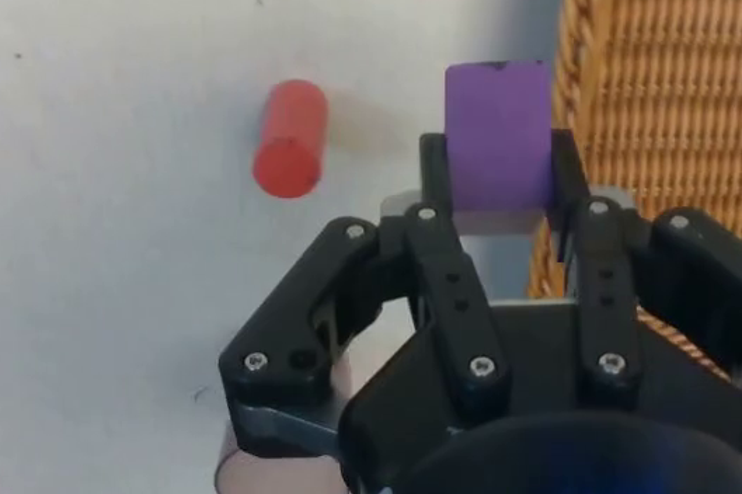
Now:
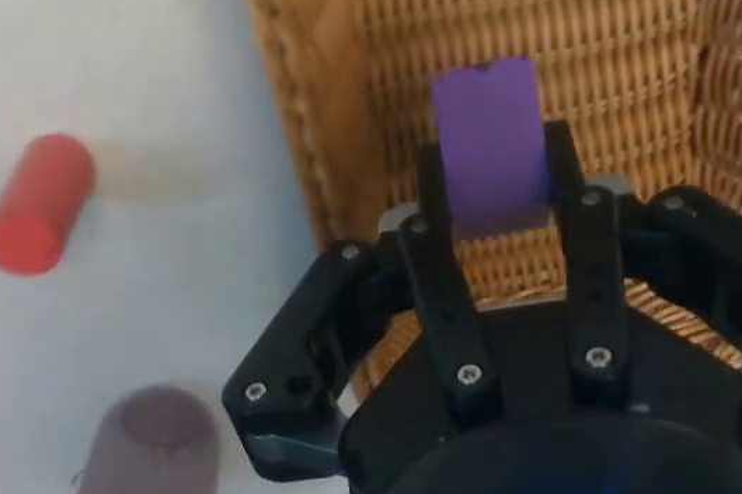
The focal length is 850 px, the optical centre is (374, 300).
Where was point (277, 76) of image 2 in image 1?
[565, 63]
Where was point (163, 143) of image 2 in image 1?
[391, 104]
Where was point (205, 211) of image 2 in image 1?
[404, 170]
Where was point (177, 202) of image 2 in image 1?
[383, 159]
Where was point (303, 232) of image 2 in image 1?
hidden
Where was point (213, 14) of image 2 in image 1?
[475, 0]
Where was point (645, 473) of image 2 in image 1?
on the gripper
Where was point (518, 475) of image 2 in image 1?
on the gripper
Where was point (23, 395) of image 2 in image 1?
[182, 310]
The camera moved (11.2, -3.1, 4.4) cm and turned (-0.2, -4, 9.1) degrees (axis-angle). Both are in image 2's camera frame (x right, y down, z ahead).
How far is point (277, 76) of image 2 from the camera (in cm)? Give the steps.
In image 1: (565, 63)
Lens distortion: small
Corrected for the turn = (565, 63) rotated by (0.2, 4, -9.1) degrees = (587, 23)
Parallax in x = 587 − 277 = 310 px
Pixels from centre = 587 − 374 = 213 px
Depth = (focal length × move right − pixels from centre × move ahead) / parallax = (850 × 11.2 − 213 × 4.4) / 310 = (9520 − 937.2) / 310 = 8582.8 / 310 = 27.7 cm
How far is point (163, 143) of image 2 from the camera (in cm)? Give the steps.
In image 1: (391, 104)
Lens distortion: small
Corrected for the turn = (391, 104) rotated by (0.2, 4, -9.1) degrees = (419, 95)
Parallax in x = 419 − 163 = 256 px
Pixels from centre = 419 − 374 = 45 px
Depth = (focal length × move right − pixels from centre × move ahead) / parallax = (850 × 11.2 − 45 × 4.4) / 256 = (9520 − 198) / 256 = 9322 / 256 = 36.4 cm
